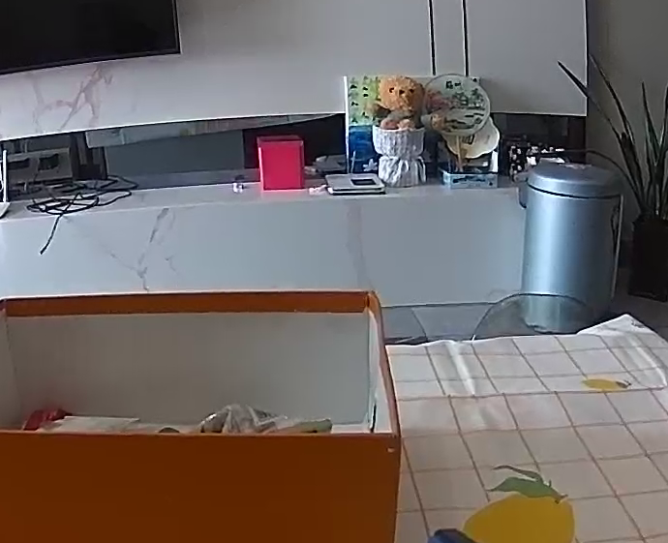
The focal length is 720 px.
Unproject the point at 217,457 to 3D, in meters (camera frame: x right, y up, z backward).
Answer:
(-0.055, -0.089, -0.339)

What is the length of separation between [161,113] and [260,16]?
395 millimetres

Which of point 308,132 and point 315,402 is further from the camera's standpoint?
point 308,132

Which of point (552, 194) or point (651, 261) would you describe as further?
point (651, 261)

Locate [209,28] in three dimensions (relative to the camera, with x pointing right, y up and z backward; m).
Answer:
(-0.322, 0.682, -1.931)

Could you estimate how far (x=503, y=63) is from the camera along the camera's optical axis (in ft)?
6.722

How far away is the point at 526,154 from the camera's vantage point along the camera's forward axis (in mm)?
2053

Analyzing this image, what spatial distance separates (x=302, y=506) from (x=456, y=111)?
1791mm

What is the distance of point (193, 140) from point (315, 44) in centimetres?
44.8

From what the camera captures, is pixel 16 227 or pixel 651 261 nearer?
pixel 16 227

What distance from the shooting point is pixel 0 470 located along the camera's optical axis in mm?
341

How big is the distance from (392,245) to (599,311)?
570 mm

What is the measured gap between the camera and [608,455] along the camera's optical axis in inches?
20.82

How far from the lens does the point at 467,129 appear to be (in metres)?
2.007

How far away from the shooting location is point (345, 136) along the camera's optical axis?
2048mm

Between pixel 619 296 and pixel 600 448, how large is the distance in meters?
1.615

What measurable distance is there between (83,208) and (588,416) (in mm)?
1551

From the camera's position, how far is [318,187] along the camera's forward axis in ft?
6.365

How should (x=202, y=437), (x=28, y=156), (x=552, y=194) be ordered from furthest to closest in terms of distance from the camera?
(x=28, y=156) → (x=552, y=194) → (x=202, y=437)

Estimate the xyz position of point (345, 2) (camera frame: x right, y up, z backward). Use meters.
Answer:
(0.053, 0.754, -1.950)

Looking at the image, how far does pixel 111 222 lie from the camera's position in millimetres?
1808

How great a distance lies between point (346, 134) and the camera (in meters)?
2.048

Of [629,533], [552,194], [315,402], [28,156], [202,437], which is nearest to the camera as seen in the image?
[202,437]
